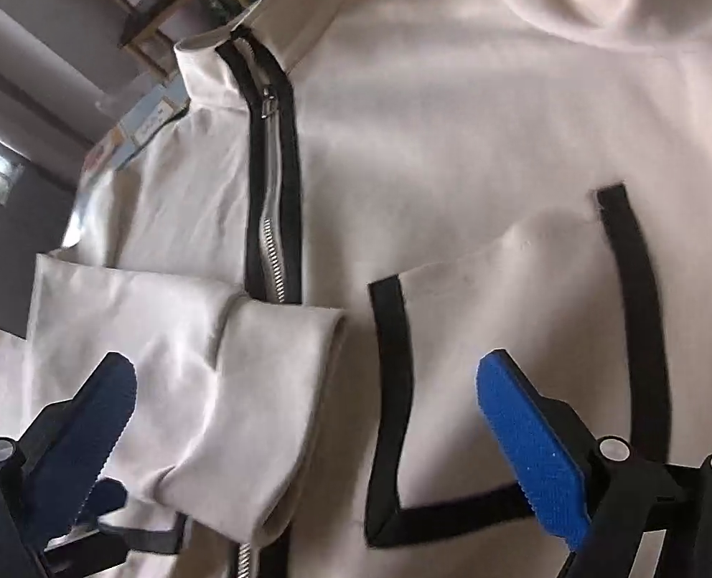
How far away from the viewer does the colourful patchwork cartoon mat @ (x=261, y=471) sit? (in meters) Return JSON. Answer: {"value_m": null}
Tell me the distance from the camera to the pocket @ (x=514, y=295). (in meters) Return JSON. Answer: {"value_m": 0.128}
